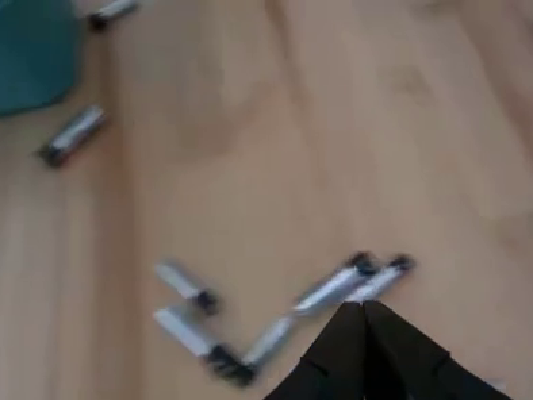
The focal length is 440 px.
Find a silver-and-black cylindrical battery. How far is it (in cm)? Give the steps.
Position in the image: (89, 120)
Endpoints: (46, 161), (102, 110)
Size in pixels = √((102 − 46)² + (161 − 110)²) = 76 px
Actual size ≈ 5.0 cm
Distance = focal length × actual size / size in pixels = 440 × 5.0 / 76 = 28.9 cm
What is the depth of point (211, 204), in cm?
27.1
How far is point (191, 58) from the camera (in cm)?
32.5
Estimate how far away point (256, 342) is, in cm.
23.4
